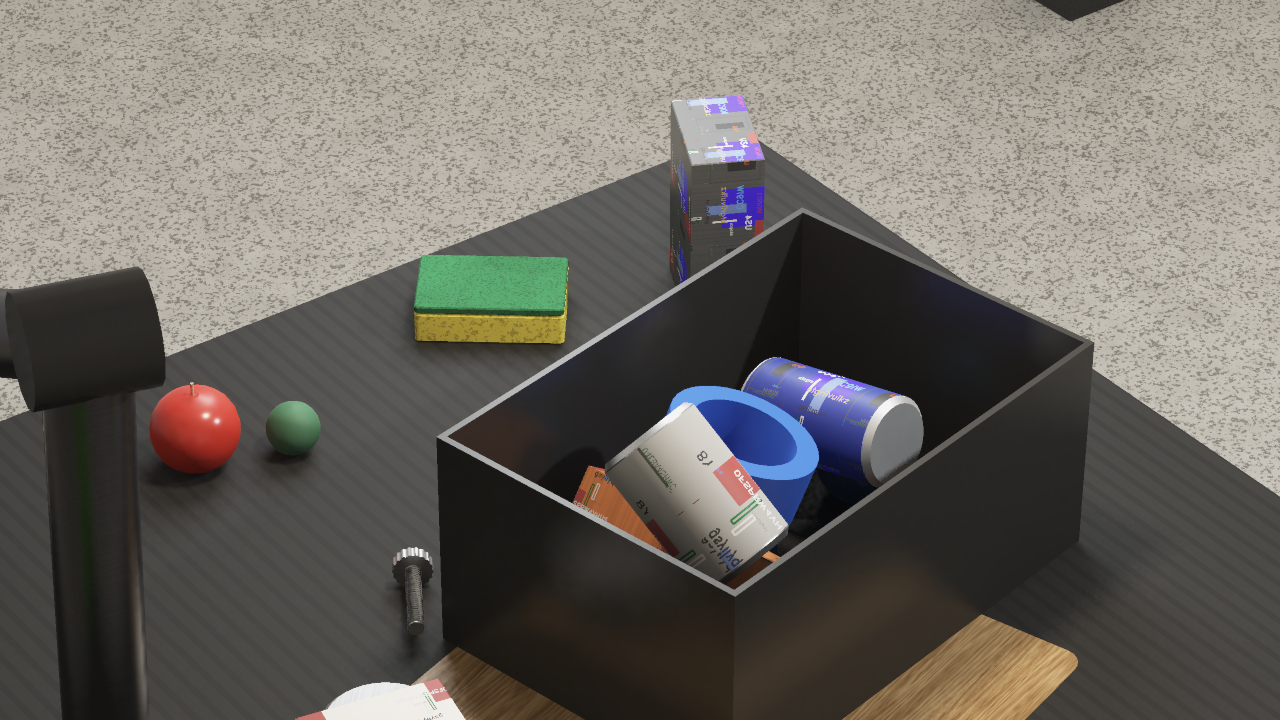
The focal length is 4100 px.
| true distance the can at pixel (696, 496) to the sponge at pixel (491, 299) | 0.5 meters |
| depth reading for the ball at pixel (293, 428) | 3.0 meters |
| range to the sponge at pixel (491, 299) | 3.1 meters |
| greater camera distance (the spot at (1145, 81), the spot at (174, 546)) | the spot at (1145, 81) |
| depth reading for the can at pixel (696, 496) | 2.7 meters |
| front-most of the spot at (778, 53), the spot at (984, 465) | the spot at (984, 465) |
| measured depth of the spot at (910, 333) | 2.9 meters |
